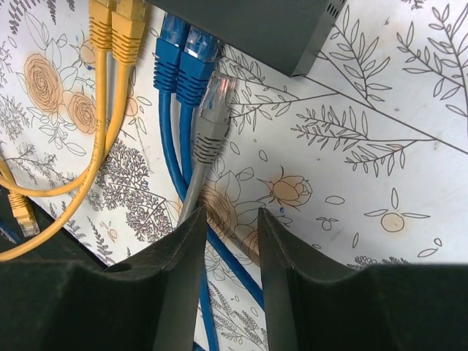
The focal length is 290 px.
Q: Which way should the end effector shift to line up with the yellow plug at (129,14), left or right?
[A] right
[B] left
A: [B] left
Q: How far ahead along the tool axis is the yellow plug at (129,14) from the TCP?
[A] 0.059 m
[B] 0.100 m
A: [A] 0.059 m
